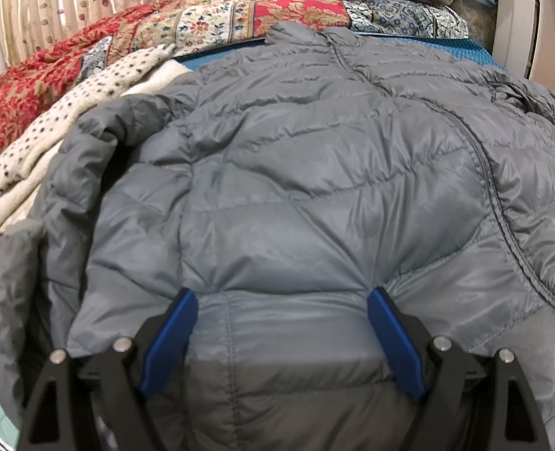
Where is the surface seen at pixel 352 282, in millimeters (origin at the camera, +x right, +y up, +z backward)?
(32, -24, -102)

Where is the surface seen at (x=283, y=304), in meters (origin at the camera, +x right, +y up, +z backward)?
(0.002, -0.032, -0.100)

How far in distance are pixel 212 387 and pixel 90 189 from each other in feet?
0.405

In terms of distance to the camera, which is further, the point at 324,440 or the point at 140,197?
the point at 140,197

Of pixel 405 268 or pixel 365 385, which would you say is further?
pixel 405 268

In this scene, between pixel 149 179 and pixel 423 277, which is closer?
pixel 423 277

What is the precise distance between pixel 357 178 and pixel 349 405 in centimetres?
10.4

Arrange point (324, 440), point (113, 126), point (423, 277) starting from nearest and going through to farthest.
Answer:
1. point (324, 440)
2. point (423, 277)
3. point (113, 126)

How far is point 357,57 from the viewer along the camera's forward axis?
0.249 m

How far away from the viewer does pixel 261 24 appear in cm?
42.8

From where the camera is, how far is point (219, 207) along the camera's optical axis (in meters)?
0.133

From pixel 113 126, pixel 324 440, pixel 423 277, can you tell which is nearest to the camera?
pixel 324 440

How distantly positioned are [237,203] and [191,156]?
6.5 cm

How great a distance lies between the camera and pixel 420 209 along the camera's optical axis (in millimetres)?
109

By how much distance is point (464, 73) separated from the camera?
215 millimetres

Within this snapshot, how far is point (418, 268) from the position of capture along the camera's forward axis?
0.103 meters

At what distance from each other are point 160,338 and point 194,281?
41 millimetres

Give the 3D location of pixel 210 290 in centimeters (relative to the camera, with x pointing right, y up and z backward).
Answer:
(-3.0, -2.9, -10.9)

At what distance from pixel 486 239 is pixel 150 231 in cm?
17.9

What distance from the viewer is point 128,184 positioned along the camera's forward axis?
0.142 metres

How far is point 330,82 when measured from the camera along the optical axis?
7.59 inches

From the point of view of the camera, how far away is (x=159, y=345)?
71 mm

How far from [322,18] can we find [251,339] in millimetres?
638
